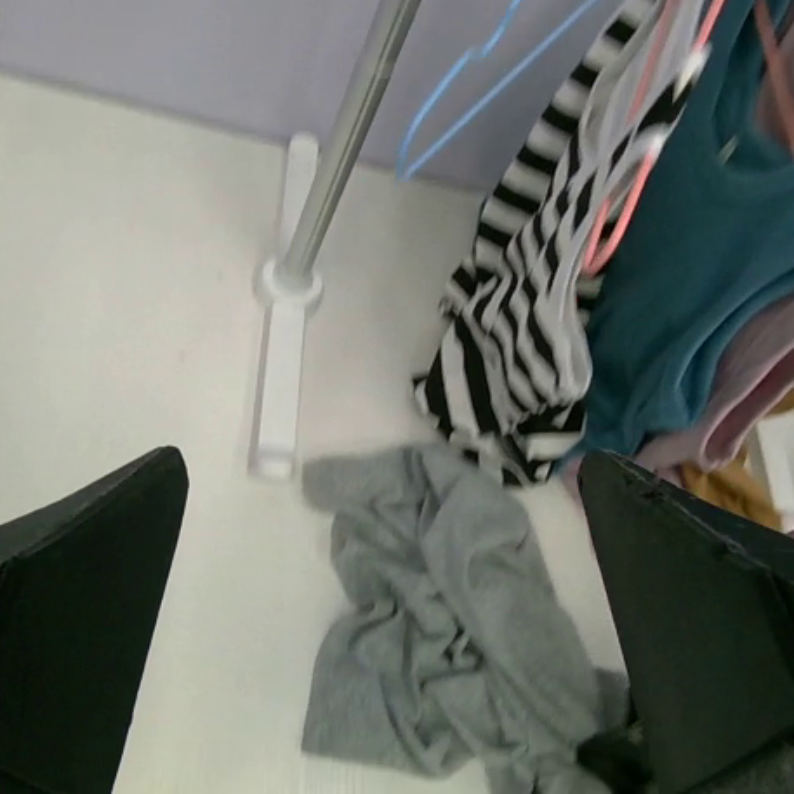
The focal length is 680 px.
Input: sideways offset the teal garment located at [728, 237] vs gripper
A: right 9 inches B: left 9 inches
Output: A
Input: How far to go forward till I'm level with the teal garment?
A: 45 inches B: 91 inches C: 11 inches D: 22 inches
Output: C
